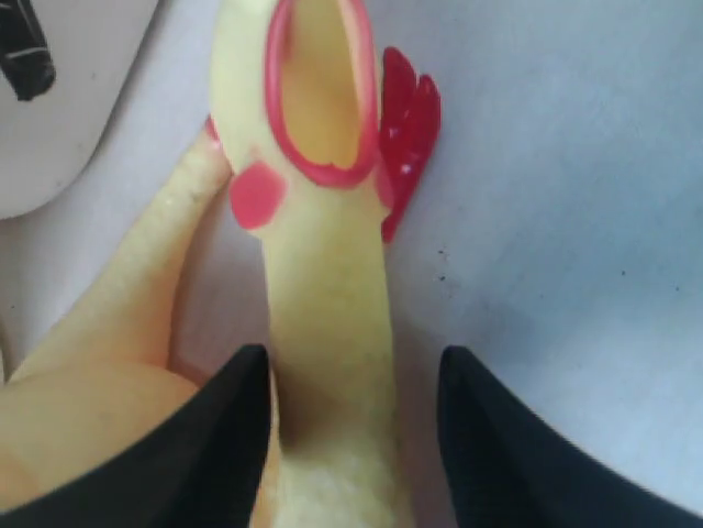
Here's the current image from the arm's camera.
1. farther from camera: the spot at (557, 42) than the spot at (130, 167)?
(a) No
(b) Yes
(a) No
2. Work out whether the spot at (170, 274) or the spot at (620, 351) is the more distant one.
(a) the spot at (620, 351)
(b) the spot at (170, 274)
(b) the spot at (170, 274)
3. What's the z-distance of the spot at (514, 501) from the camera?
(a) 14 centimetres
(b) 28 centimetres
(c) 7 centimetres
(c) 7 centimetres
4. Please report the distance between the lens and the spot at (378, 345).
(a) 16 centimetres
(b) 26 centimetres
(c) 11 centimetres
(c) 11 centimetres
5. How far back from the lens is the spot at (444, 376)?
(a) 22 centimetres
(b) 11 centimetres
(b) 11 centimetres
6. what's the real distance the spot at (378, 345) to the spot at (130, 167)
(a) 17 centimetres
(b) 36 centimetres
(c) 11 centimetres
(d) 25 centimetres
(c) 11 centimetres
